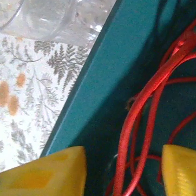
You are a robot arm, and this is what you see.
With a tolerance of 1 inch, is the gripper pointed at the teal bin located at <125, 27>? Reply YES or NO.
NO
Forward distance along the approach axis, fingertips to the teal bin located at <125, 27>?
Roughly 2 inches ahead of the tips.
